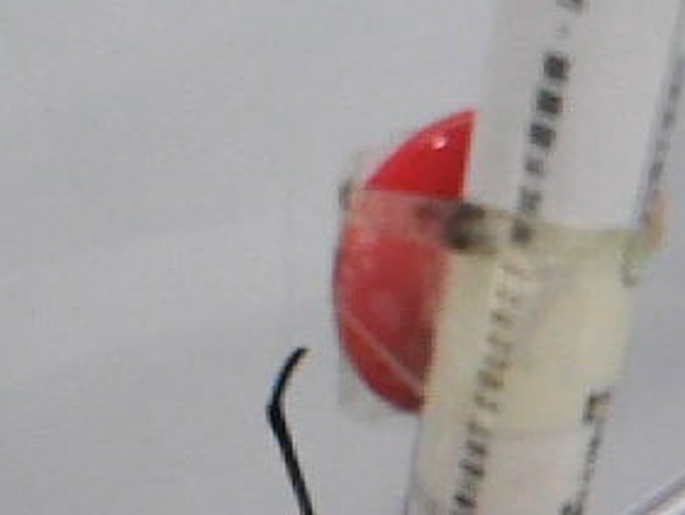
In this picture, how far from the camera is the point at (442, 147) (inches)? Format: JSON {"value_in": 3.6}
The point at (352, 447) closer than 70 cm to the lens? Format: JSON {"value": true}
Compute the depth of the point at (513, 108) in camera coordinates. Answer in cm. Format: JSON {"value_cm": 7.8}
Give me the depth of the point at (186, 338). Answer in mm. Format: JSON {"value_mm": 239}
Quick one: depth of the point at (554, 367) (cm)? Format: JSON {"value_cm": 8.0}
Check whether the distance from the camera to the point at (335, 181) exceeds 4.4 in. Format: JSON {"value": true}
